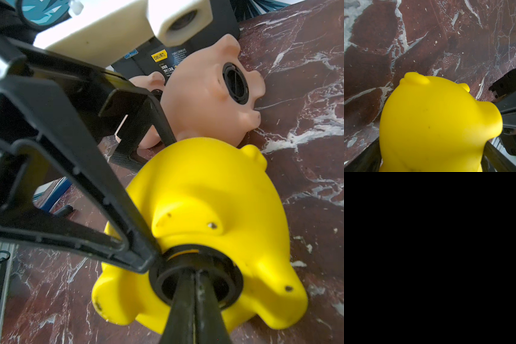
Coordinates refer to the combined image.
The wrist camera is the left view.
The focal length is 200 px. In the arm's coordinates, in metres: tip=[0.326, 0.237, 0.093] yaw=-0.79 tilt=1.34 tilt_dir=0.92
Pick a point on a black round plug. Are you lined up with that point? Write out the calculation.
Black round plug: at (167, 284)
Going straight down, the gripper lands at: (193, 276)
Gap right in the image ≈ -0.011 m
Gap up in the image ≈ -0.003 m
Image right, in the arm's axes = (cos(yaw), sin(yaw)) = (cos(-0.79), sin(-0.79)) = (0.704, -0.710)
Image up, in the arm's axes = (-sin(yaw), cos(yaw)) = (0.710, 0.704)
Move = gap right * image right + gap up * image up = -0.011 * (0.704, -0.710) + (-0.003) * (0.710, 0.704) = (-0.010, 0.006) m
New position = tip + move = (0.326, 0.237) + (-0.010, 0.006) = (0.316, 0.243) m
Distance to move = sqrt((-0.010)^2 + 0.006^2) = 0.012 m
Lined up (within 0.02 m)? 0.012 < 0.02, so yes
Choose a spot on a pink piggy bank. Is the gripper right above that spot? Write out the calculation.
Pink piggy bank: at (206, 106)
Going straight down, the gripper lands at: (193, 276)
Gap right in the image ≈ 0.014 m
Gap up in the image ≈ 0.134 m
Image right, in the arm's axes = (cos(yaw), sin(yaw)) = (cos(-0.79), sin(-0.79)) = (0.704, -0.710)
Image up, in the arm's axes = (-sin(yaw), cos(yaw)) = (0.710, 0.704)
Move = gap right * image right + gap up * image up = 0.014 * (0.704, -0.710) + 0.134 * (0.710, 0.704) = (0.105, 0.084) m
New position = tip + move = (0.326, 0.237) + (0.105, 0.084) = (0.431, 0.321) m
Distance to move = sqrt(0.105^2 + 0.084^2) = 0.134 m
Lined up (within 0.02 m)? 0.134 >= 0.02, so no
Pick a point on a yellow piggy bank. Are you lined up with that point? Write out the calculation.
Yellow piggy bank: at (206, 194)
Going straight down, the gripper lands at: (193, 276)
Gap right in the image ≈ 0.020 m
Gap up in the image ≈ 0.020 m
Image right, in the arm's axes = (cos(yaw), sin(yaw)) = (cos(-0.79), sin(-0.79)) = (0.704, -0.710)
Image up, in the arm's axes = (-sin(yaw), cos(yaw)) = (0.710, 0.704)
Move = gap right * image right + gap up * image up = 0.020 * (0.704, -0.710) + 0.020 * (0.710, 0.704) = (0.028, 0.000) m
New position = tip + move = (0.326, 0.237) + (0.028, 0.000) = (0.354, 0.237) m
Distance to move = sqrt(0.028^2 + 0.000^2) = 0.028 m
Lined up (within 0.02 m)? 0.028 >= 0.02, so no
